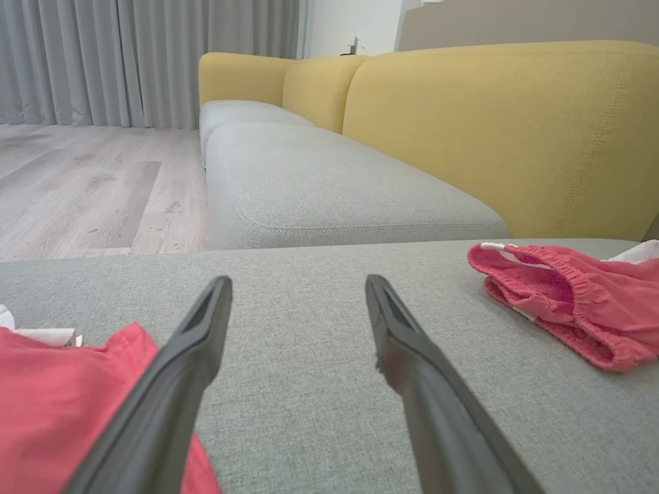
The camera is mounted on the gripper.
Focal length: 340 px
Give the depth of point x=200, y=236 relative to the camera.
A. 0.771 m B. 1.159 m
B.
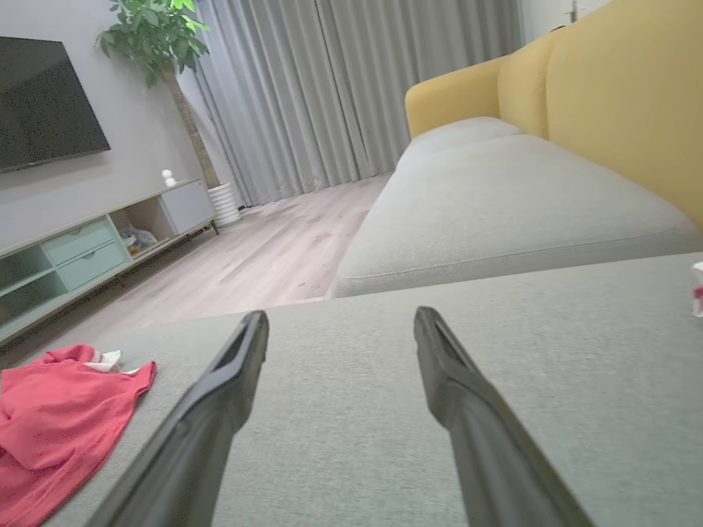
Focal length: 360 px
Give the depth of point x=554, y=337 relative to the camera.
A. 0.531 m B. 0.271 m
B.
